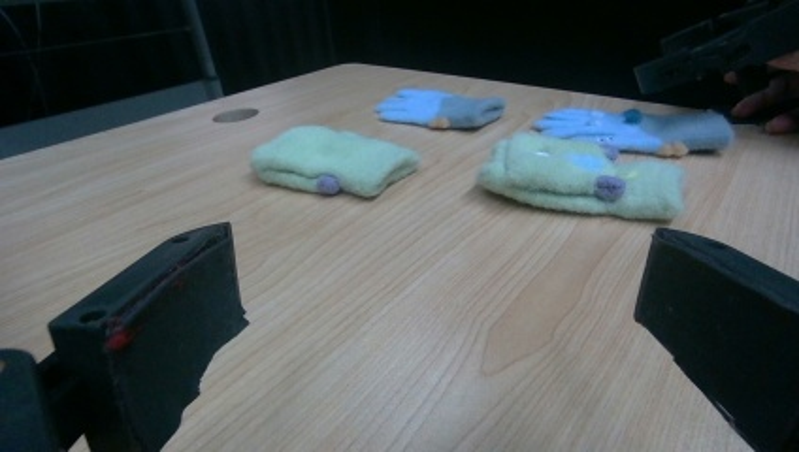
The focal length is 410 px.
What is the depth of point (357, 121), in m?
0.408
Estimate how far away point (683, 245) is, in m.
0.078
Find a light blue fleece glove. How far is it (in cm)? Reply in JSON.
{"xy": [430, 108], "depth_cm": 39.6}
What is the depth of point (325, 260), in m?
0.220
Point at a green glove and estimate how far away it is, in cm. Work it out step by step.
Location: (323, 161)
Edge pixels: (257, 148), (405, 176)
Apparent size = sqrt((405 - 257)**2 + (176 - 148)**2) = 151 px
Physical size ~ 11.0 cm
Distance = focal length * physical size / apparent size = 410 * 11.0 / 151 = 29.9 cm
